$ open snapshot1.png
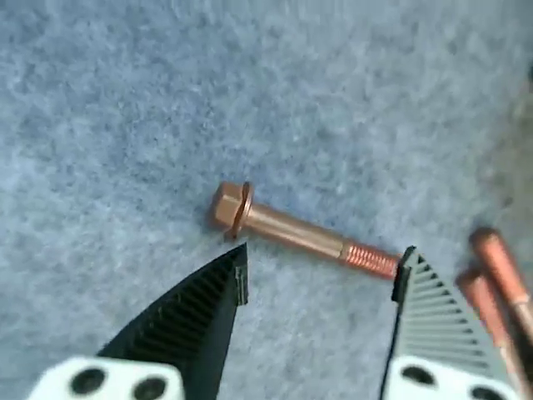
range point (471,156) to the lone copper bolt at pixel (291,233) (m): 0.068
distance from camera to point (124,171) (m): 0.118
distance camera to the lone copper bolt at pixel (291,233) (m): 0.123
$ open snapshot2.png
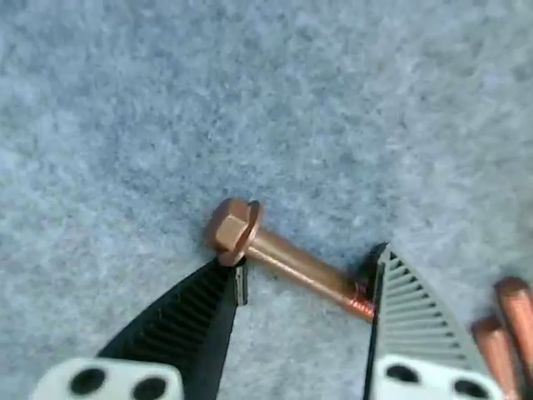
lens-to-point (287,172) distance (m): 0.105
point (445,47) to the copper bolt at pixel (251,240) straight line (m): 0.070
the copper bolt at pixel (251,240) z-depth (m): 0.104
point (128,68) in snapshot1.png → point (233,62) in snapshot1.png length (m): 0.031
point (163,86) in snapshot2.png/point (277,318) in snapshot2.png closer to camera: point (163,86) in snapshot2.png
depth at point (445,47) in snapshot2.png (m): 0.095
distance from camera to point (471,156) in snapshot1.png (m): 0.131
